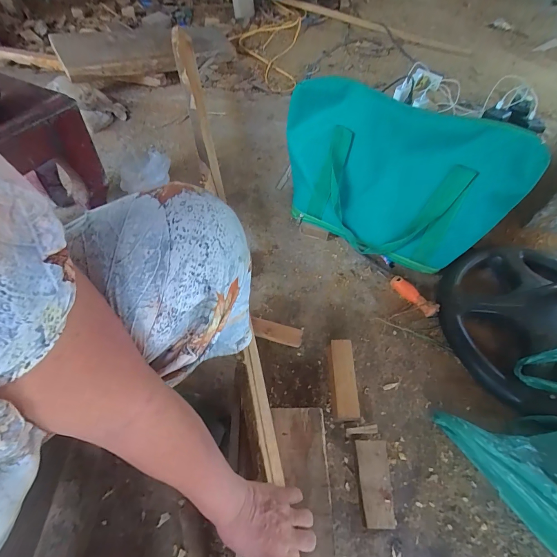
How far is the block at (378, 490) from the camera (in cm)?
49.7
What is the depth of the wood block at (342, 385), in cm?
56.2
